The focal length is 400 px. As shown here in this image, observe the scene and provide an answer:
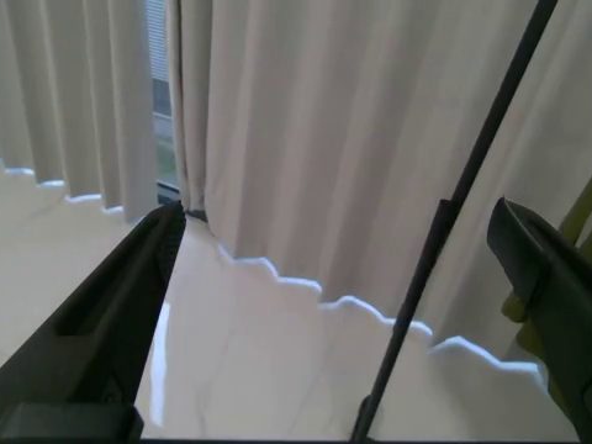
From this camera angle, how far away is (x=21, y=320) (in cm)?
122.2

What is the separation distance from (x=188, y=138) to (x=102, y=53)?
0.417 metres

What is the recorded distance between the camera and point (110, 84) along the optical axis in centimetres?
151.0

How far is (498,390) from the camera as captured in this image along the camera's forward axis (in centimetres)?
128.0

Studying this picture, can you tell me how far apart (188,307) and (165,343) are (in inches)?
6.56

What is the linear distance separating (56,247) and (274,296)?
864 mm

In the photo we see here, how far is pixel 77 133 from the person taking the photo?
170.4cm

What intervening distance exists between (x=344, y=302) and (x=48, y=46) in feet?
4.917

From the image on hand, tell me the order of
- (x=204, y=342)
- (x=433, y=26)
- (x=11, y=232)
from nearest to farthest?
1. (x=433, y=26)
2. (x=204, y=342)
3. (x=11, y=232)

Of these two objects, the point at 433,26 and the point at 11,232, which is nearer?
the point at 433,26

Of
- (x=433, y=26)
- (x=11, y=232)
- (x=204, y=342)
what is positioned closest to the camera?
(x=433, y=26)

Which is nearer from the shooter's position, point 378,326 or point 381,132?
point 381,132

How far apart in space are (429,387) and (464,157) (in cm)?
72.7

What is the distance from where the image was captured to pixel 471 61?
1.048 m

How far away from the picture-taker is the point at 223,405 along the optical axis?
1.090 meters

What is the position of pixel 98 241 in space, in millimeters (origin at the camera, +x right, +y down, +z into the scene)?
(-791, 77, 1605)

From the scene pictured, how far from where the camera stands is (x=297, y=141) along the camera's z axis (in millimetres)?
1349

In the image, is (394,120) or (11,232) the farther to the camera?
(11,232)

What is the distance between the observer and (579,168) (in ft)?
3.428

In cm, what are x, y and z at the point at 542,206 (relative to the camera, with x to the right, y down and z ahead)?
(69.9, -4.3, 111.1)

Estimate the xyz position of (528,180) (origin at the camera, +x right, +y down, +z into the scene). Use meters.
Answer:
(0.651, -0.115, 1.098)

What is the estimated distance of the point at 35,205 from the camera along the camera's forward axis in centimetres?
175.2

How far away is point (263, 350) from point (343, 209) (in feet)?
1.750
